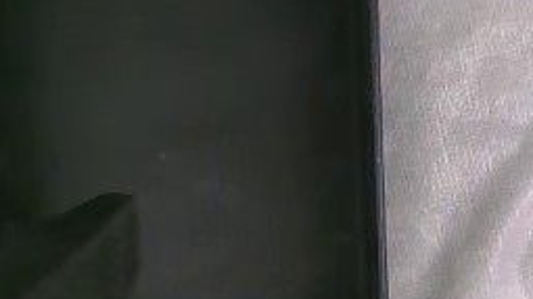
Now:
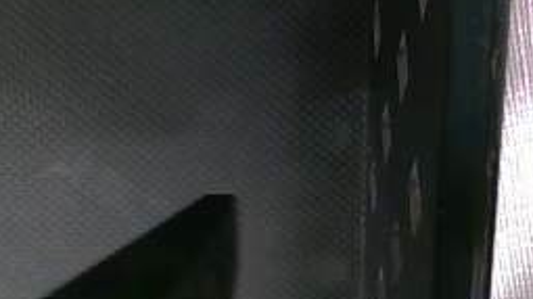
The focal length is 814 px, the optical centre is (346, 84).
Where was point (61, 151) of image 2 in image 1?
[202, 176]
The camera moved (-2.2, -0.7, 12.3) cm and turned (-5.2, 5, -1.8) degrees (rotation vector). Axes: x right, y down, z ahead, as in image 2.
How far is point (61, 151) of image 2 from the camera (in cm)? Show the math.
Same point in image 1: (202, 176)
Lens distortion: small
With the camera's turn undone = (202, 176) rotated by (5.2, -5, 1.8) degrees = (127, 97)
Shift in x = 127 - 61 = 66 px
Pixels from centre = 127 - 346 = -219 px
Depth = (focal length * move right - pixels from centre * move ahead) / shift = (814 * (-2.2) - (-219) * 12.3) / 66 = (-1790.8 - (-2693.7)) / 66 = 902.9 / 66 = 13.7 cm
